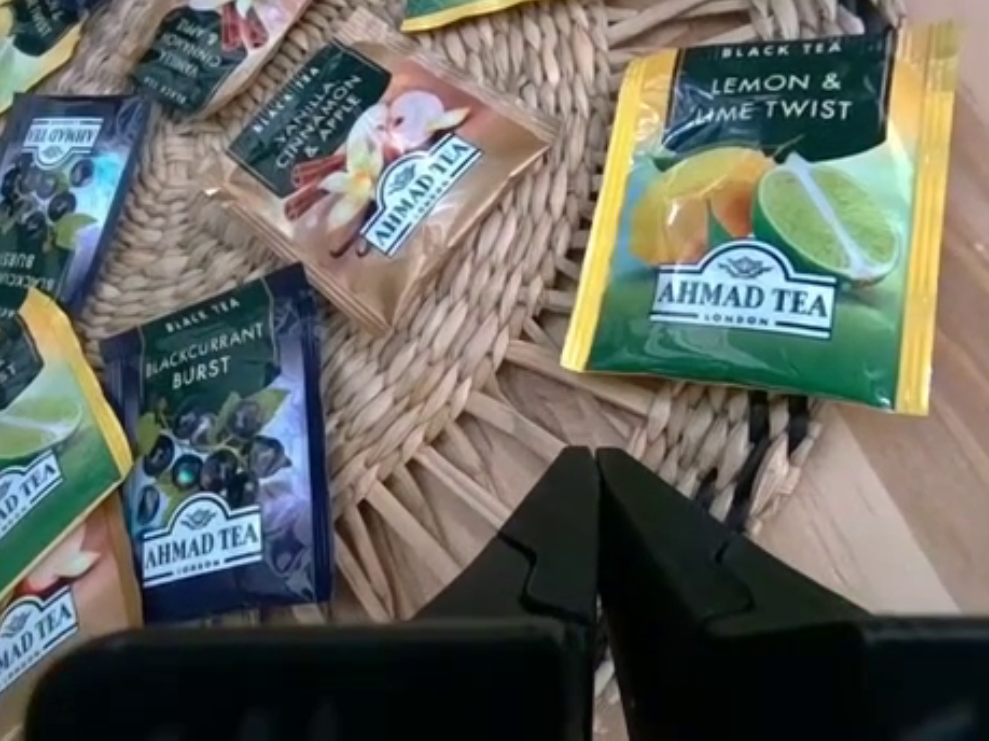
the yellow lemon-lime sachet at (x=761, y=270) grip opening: 0.063 m
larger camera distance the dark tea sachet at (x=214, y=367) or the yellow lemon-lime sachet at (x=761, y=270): the dark tea sachet
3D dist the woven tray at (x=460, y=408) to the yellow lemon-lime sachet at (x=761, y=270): 0.065 m
